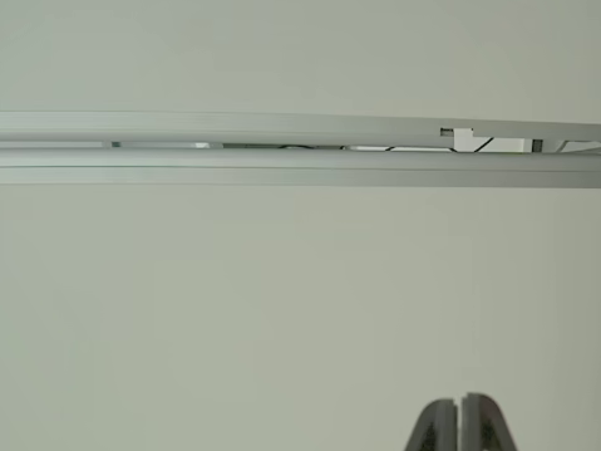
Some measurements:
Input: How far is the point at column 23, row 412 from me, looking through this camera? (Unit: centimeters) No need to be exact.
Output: 92 centimetres
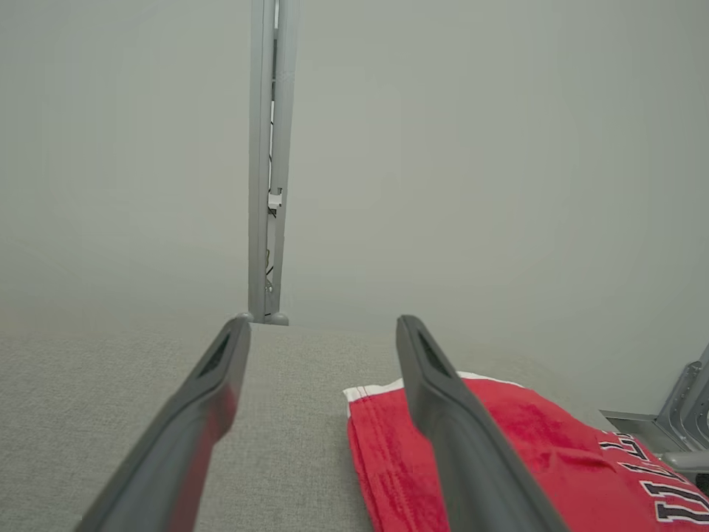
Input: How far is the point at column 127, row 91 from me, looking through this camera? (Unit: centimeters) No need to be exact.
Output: 65 centimetres
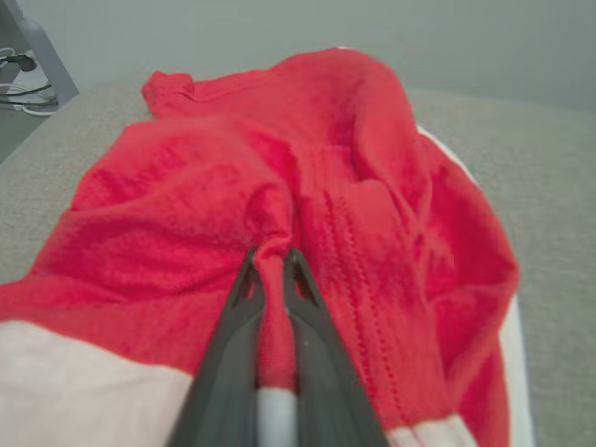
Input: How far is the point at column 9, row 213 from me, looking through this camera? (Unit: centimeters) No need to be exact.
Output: 15 centimetres
